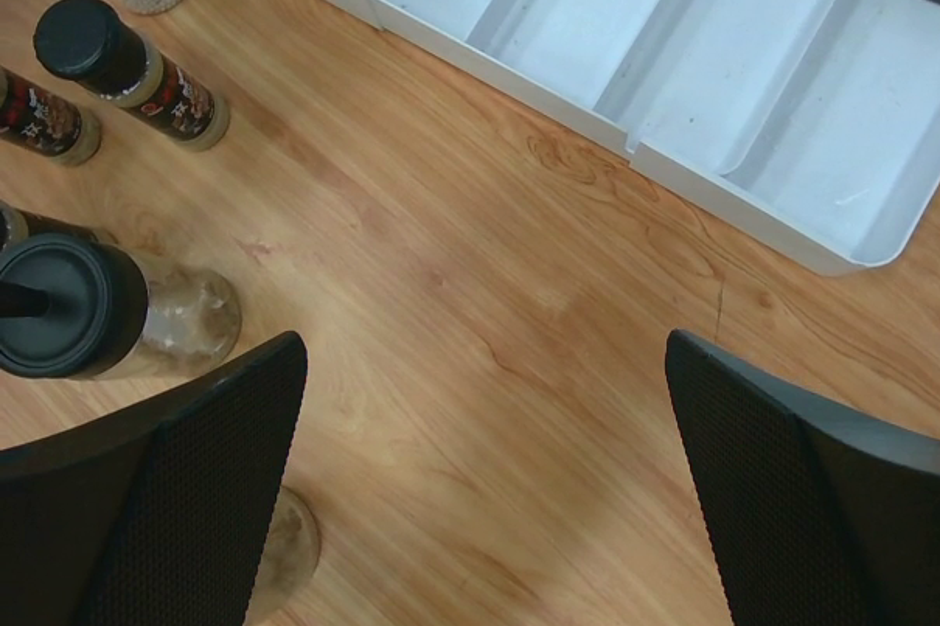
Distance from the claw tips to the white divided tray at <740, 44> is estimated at 28.9 cm.
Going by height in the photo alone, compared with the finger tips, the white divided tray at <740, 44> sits higher.
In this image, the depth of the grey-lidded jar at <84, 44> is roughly 27.0 cm.
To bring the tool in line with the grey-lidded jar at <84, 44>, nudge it left.
